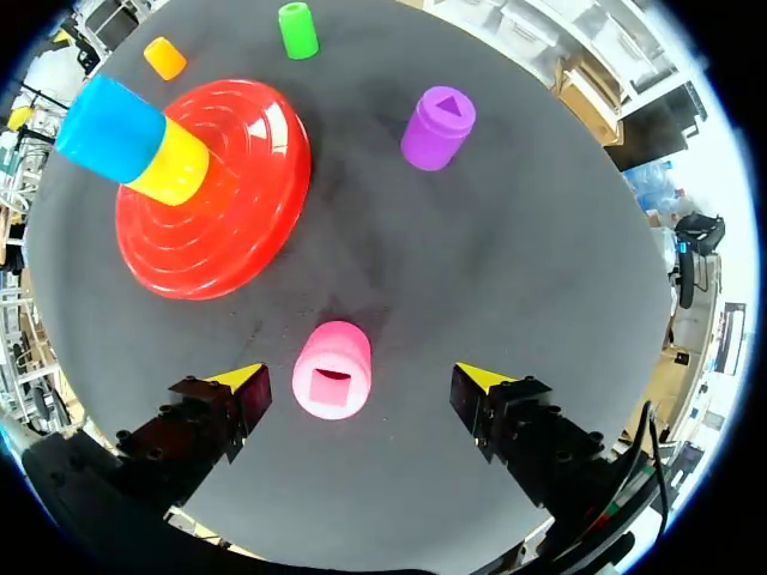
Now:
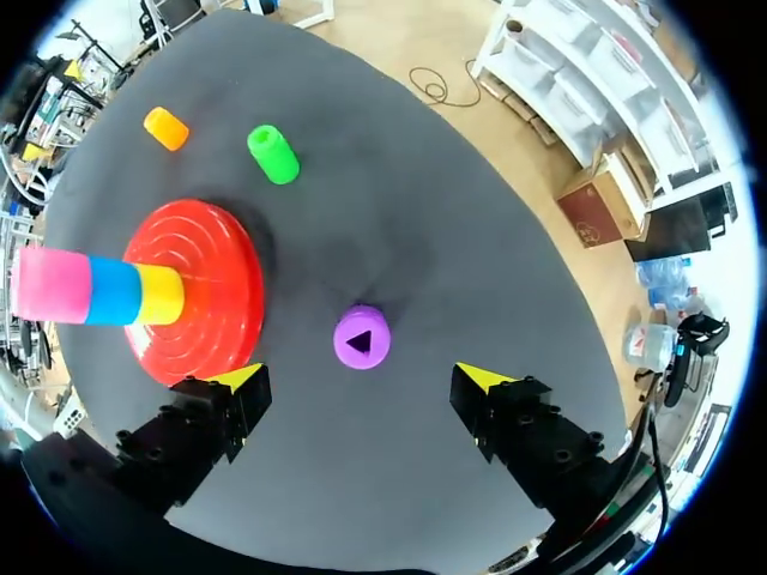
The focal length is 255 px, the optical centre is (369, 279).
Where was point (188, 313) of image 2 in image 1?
[210, 173]
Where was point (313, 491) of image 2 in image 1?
[409, 402]
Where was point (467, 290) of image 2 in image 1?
[500, 112]
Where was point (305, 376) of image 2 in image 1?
[371, 210]
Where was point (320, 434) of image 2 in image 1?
[406, 290]
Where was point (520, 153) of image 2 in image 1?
hidden
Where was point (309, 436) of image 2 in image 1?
[392, 299]
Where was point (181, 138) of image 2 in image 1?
[178, 68]
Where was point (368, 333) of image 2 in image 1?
[446, 97]
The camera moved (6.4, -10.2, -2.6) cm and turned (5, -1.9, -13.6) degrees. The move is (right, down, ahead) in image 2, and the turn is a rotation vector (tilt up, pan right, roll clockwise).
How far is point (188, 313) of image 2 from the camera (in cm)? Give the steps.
Same point in image 1: (210, 173)
Lens distortion: too large to triangulate
Estimated depth ≈ 16.1 cm
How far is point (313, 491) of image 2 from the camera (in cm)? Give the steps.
Same point in image 1: (409, 402)
Lens distortion: too large to triangulate
Estimated depth ≈ 17.5 cm
